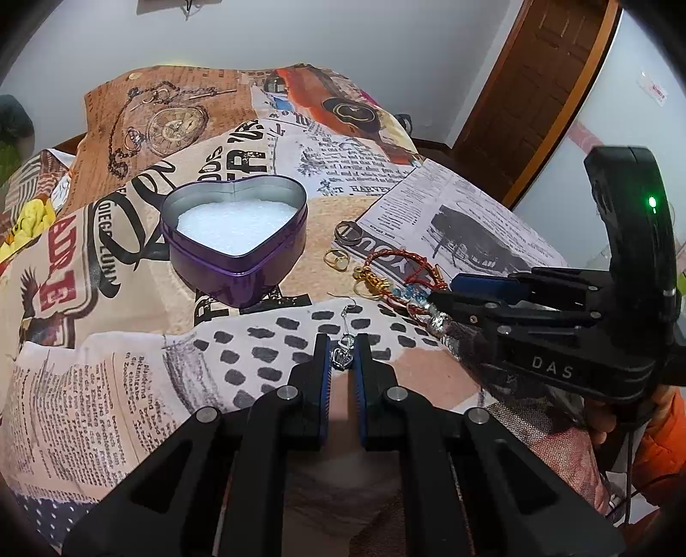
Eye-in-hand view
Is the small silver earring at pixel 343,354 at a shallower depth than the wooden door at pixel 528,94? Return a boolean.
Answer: True
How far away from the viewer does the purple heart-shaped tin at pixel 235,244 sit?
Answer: 5 in.
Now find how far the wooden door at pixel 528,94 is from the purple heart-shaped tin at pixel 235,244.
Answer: 82 in.
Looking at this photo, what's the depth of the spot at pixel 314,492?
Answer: 3 in.
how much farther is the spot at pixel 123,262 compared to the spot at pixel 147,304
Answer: 1 in.
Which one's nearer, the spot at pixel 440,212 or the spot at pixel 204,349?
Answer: The spot at pixel 204,349.
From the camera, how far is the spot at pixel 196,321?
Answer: 5 in.
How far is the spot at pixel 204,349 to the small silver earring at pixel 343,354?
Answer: 3 in.
